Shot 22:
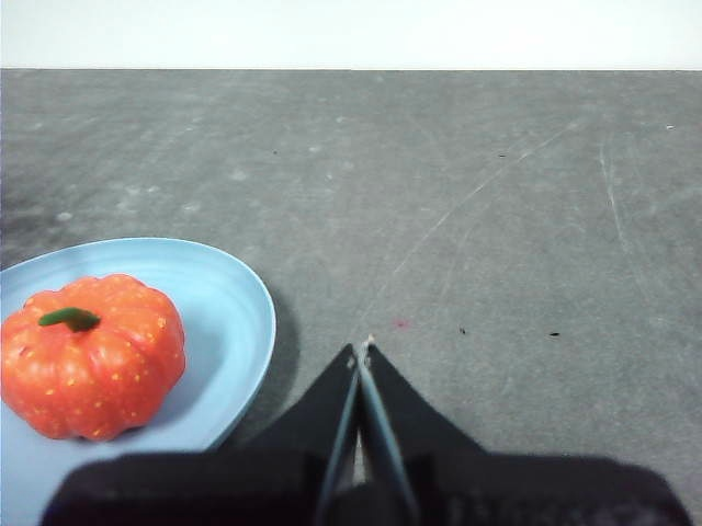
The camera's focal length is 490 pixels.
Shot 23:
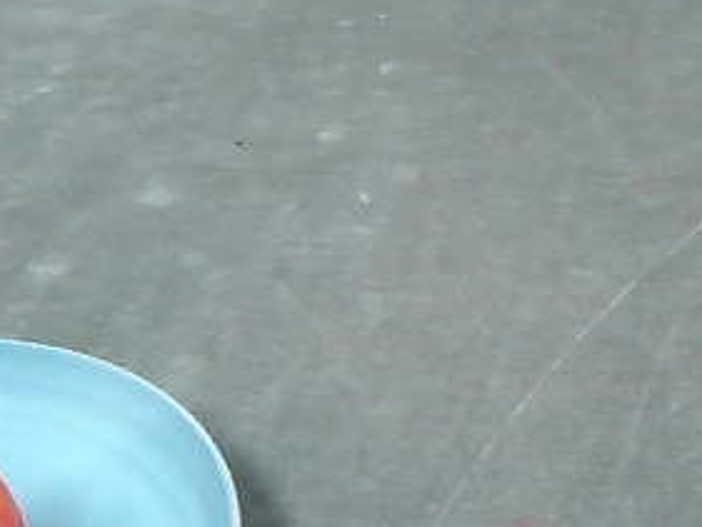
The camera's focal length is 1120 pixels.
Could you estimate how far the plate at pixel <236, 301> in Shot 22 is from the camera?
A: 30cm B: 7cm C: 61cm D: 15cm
A
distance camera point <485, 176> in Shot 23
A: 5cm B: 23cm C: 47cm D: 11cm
C
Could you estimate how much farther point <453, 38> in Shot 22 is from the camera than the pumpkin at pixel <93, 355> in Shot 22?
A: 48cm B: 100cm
A
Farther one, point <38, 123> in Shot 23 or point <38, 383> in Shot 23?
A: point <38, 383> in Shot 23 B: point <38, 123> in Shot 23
B
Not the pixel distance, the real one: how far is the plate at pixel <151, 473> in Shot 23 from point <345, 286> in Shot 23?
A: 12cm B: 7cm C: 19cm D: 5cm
A
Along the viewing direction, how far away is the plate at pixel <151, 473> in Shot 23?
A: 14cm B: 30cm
B
